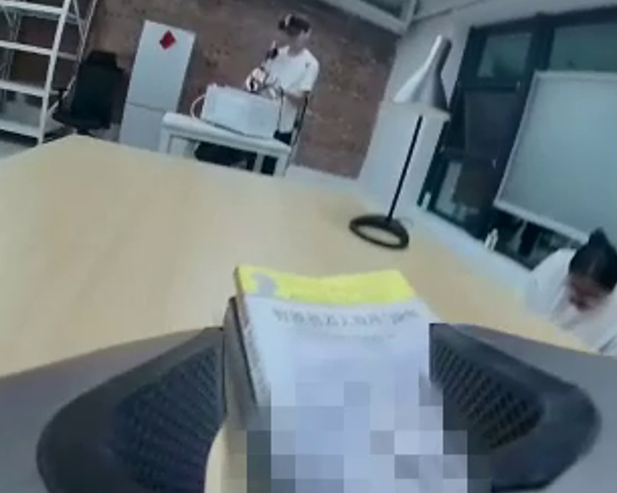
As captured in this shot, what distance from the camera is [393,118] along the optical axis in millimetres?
3483

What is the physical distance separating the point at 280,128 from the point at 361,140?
2111mm

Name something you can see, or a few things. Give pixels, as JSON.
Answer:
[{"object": "book", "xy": [330, 340]}]

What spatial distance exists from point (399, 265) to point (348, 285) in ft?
0.929

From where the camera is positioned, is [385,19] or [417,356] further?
[385,19]

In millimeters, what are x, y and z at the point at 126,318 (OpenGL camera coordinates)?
(-164, -70, -263)

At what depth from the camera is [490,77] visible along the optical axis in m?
2.454

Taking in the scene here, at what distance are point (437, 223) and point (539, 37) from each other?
2.039m

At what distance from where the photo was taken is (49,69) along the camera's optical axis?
214.9cm

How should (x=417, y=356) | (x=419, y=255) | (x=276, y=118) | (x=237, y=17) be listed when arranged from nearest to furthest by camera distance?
1. (x=417, y=356)
2. (x=419, y=255)
3. (x=276, y=118)
4. (x=237, y=17)

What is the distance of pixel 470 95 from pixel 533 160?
1104 millimetres

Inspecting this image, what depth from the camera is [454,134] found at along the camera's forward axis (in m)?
2.944

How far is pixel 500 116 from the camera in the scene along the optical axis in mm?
2401

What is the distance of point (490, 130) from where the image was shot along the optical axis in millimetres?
2528

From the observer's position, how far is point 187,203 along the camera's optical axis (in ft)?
1.824

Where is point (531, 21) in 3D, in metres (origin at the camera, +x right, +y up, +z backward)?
(2.087, 1.998, -1.918)

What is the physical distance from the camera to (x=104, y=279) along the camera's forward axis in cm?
29.5

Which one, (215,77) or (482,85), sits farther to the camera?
(215,77)
